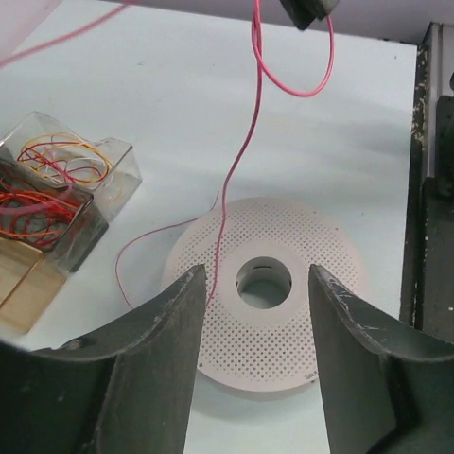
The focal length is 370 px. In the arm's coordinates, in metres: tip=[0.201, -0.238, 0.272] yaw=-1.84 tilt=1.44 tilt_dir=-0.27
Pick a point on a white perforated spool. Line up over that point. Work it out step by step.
White perforated spool: at (254, 349)
Where the gripper would land: (267, 372)
Offset right in the image: about -0.012 m
Offset up in the image: about 0.020 m
Image right, in the arm's axes = (cos(yaw), sin(yaw)) = (cos(-1.84), sin(-1.84)) = (-0.266, -0.964)
Image up, in the arm's axes = (-sin(yaw), cos(yaw)) = (0.964, -0.266)
Move = offset right * image right + offset up * image up = -0.012 * (-0.266, -0.964) + 0.020 * (0.964, -0.266) = (0.022, 0.006) m
Goal = tip + move = (0.201, -0.238) + (0.022, 0.006) = (0.223, -0.232) m
Length of the move = sqrt(0.022^2 + 0.006^2) = 0.023 m
Lined up to begin with (within 0.02 m)? 0.023 >= 0.02, so no
